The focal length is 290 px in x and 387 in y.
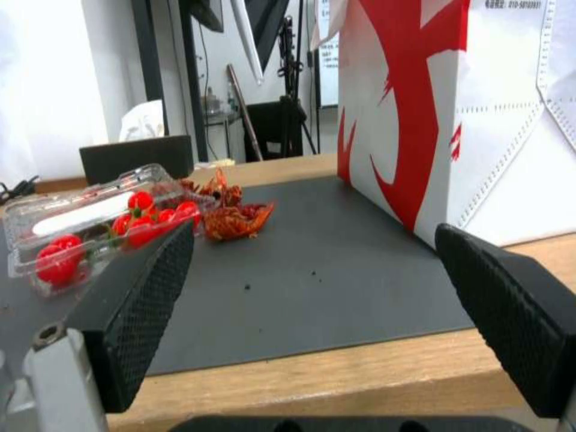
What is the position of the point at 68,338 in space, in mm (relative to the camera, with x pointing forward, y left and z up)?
(65, 49, -21)

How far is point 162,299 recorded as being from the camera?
0.306ft

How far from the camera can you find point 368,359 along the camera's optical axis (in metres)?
0.179

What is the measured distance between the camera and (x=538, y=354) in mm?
73

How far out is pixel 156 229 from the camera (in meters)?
0.335

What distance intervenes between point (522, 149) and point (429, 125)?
84mm

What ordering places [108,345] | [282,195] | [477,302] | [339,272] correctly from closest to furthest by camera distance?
[108,345] → [477,302] → [339,272] → [282,195]

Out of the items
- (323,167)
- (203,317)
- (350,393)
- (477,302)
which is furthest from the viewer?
(323,167)

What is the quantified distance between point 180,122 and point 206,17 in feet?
1.379

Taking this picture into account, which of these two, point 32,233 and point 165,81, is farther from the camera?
point 165,81

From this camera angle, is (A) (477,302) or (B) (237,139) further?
(B) (237,139)

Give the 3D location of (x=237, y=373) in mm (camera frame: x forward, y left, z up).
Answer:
(182, 32, -74)

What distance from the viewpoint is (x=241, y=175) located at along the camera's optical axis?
67.9 cm

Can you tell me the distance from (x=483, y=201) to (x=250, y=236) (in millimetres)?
242

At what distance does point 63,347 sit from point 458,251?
119mm

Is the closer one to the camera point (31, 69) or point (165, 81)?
point (31, 69)

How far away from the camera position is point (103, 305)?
7.4 cm

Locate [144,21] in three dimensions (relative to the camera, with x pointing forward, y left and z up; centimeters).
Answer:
(83.4, 41.6, 42.2)

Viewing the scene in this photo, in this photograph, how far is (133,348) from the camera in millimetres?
77

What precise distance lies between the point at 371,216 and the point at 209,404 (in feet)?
0.879

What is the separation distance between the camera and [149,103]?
0.719 meters

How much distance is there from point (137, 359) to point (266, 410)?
0.333ft

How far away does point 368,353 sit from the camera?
18.4 centimetres
